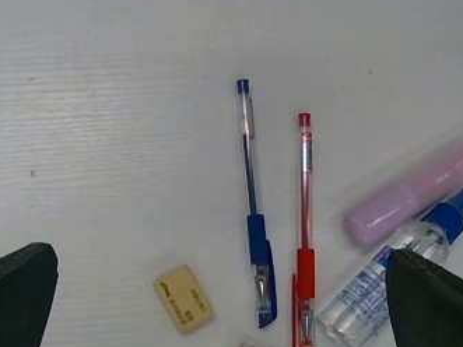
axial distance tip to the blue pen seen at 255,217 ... 11.0 cm
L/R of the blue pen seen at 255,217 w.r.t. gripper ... Right
